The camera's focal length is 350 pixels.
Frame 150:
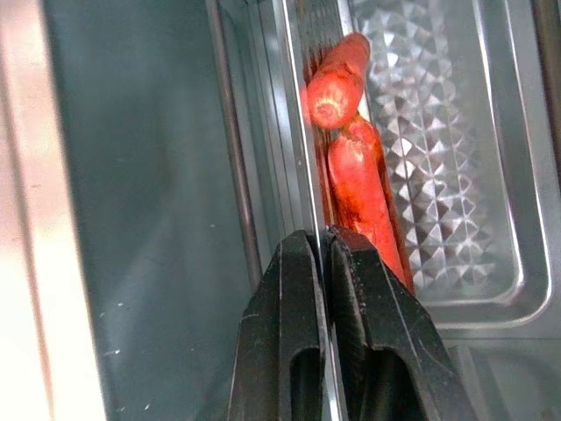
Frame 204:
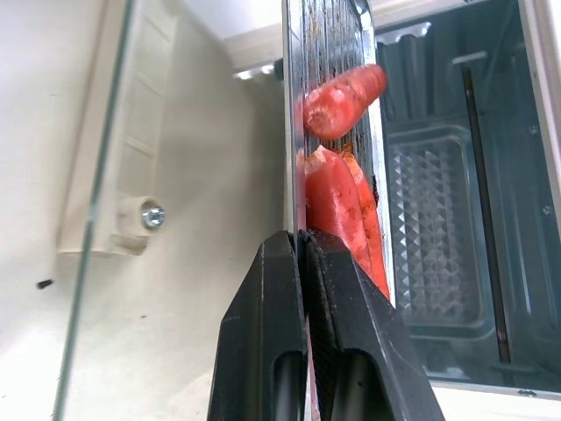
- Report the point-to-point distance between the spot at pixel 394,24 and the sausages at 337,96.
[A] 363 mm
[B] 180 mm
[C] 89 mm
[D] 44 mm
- [B] 180 mm
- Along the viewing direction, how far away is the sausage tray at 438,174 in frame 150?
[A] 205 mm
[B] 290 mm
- [A] 205 mm
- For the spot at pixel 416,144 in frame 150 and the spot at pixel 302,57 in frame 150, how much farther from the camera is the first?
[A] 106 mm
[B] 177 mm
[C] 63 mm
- [A] 106 mm
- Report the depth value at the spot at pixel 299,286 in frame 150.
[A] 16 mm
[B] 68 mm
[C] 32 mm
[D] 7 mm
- [B] 68 mm
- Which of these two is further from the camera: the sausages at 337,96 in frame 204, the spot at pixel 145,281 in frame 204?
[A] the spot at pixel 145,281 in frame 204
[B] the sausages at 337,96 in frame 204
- [A] the spot at pixel 145,281 in frame 204
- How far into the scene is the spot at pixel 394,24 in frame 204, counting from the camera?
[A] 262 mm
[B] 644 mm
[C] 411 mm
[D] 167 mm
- [A] 262 mm
